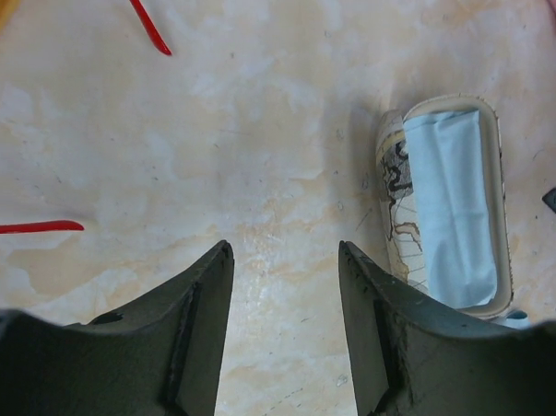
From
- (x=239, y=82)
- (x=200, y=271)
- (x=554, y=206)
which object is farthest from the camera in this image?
(x=554, y=206)

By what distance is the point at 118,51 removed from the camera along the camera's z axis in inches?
7.04

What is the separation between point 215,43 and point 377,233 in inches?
6.42

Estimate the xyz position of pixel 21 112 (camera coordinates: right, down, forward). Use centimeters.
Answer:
(-11.9, -4.4, 16.7)

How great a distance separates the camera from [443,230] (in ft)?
0.852

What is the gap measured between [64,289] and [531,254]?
0.376 meters

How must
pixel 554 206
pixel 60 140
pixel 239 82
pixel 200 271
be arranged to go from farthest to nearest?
pixel 554 206 > pixel 239 82 > pixel 60 140 > pixel 200 271

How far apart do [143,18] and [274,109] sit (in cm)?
8.3

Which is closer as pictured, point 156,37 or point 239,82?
point 156,37

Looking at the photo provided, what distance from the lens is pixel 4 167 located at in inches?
6.60

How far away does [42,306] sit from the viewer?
0.182 metres

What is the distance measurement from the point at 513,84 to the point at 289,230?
0.229 meters

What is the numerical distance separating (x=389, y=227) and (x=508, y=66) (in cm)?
19.0

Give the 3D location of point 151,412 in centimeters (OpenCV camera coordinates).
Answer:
(-2.4, 3.9, 6.8)

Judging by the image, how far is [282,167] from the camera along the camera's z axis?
222mm

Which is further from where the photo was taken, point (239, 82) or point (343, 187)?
point (343, 187)

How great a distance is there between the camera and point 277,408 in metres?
0.244

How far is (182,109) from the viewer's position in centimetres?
19.4

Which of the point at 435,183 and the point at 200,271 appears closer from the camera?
the point at 200,271

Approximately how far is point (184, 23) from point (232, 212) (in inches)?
4.15

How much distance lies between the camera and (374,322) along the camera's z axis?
8.6cm

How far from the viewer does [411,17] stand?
9.57 inches

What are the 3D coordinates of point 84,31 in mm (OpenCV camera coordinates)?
(-93, -85, 172)
